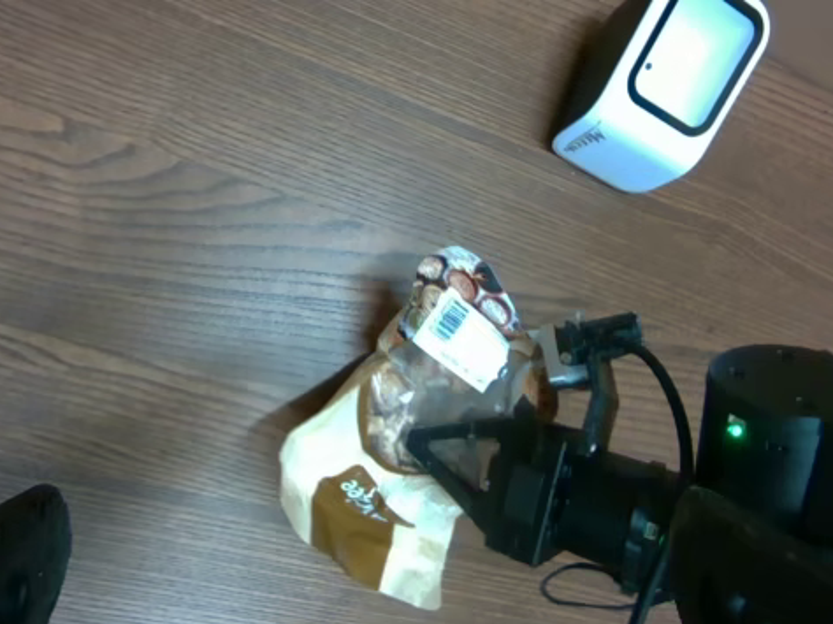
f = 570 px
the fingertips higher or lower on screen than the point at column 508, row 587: Higher.
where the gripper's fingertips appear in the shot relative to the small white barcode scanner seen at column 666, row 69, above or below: Below.
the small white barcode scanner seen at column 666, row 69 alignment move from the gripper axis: 19.5 cm right, then 5.6 cm up.
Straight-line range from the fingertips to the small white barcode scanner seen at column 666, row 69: 38.6 cm.
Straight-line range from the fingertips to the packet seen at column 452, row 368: 21.8 cm.
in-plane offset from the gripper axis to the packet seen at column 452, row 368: 4.8 cm right, then 8.7 cm down.
